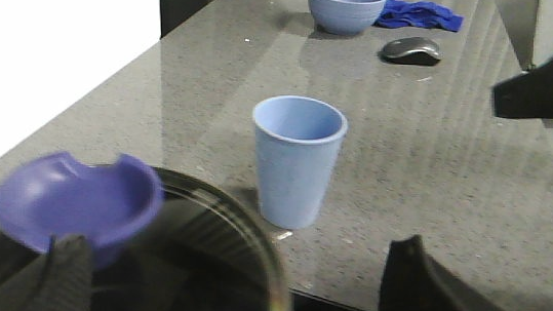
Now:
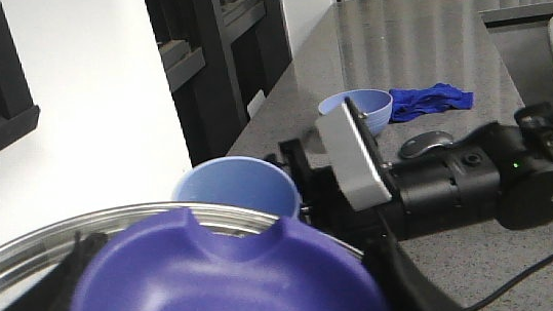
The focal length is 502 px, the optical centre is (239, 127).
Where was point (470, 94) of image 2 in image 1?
[460, 19]
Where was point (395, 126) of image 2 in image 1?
[379, 30]
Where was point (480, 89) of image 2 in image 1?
[468, 18]
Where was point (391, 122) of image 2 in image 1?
[376, 25]
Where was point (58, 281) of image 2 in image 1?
on the gripper
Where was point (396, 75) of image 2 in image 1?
out of view
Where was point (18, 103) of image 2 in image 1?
out of view
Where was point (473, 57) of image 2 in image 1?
out of view
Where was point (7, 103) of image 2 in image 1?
out of view
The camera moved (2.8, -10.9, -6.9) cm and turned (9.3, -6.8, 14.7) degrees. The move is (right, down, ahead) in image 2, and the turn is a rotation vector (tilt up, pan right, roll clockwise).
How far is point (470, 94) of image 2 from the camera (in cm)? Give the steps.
In image 1: (460, 19)
Lens distortion: small
Without the rotation = (460, 19) rotated by (-9.3, 6.8, -14.7) degrees = (500, 36)
Parallax in y = 36 − 94 = -58 px
Pixels from centre = 36 − 127 = -91 px
Depth = (focal length × move down − pixels from centre × move ahead) / parallax = (502 × (-10.9) − (-91) × (-6.9)) / (-58) = (-5471.8 − 627.9) / (-58) = -6099.7 / (-58) = 105.2 cm
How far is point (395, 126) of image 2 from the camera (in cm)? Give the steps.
In image 1: (379, 30)
Lens distortion: small
Without the rotation = (379, 30) rotated by (-9.3, 6.8, -14.7) degrees = (421, 70)
Parallax in y = 70 − 126 = -56 px
Pixels from centre = 70 − 127 = -57 px
Depth = (focal length × move down − pixels from centre × move ahead) / parallax = (502 × (-10.9) − (-57) × (-6.9)) / (-56) = (-5471.8 − 393.3) / (-56) = -5865.1 / (-56) = 104.7 cm
